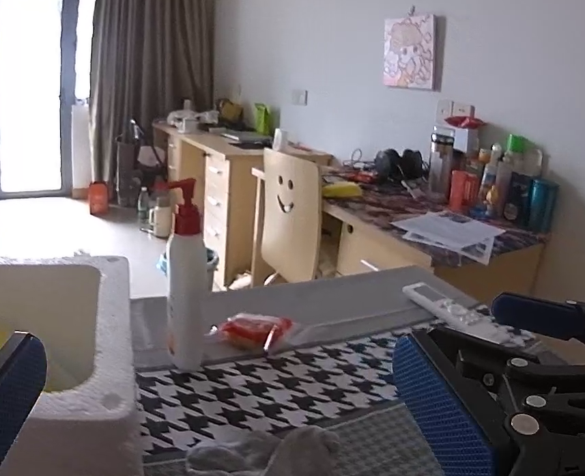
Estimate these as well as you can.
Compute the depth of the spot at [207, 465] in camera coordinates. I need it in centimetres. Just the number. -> 28.9
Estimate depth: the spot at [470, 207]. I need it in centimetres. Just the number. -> 125.8
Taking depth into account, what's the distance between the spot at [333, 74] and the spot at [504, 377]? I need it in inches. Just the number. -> 83.5
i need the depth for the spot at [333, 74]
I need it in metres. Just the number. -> 2.057
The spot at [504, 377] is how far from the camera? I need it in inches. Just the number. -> 5.3
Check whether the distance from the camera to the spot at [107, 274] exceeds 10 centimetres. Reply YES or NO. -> YES
